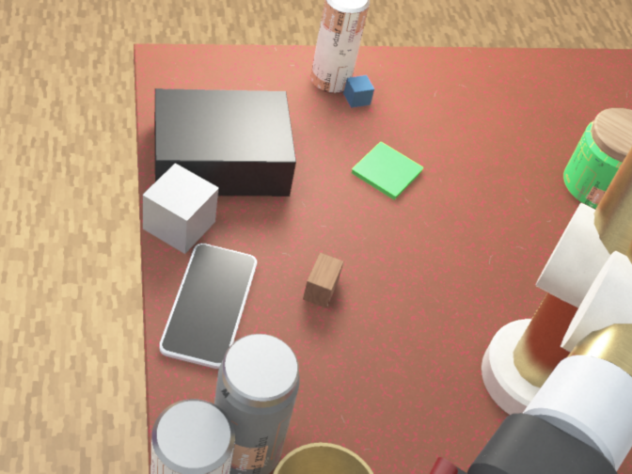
Q1. At what distance from the camera does the block @ [358, 91] appear? I need it in cm. Round it. Tell me briefly.
A1. 114 centimetres.

Q2. Is the box @ [227, 139] nearer the camera than the spot at pixel [612, 214], or is it the reverse? Answer in a sentence.
A2. It's the spot at pixel [612, 214].

Q3. Now determine: the spot at pixel [237, 82] or the spot at pixel [319, 293], which is farther from the camera? Answer in a sentence.
A3. The spot at pixel [237, 82] is further.

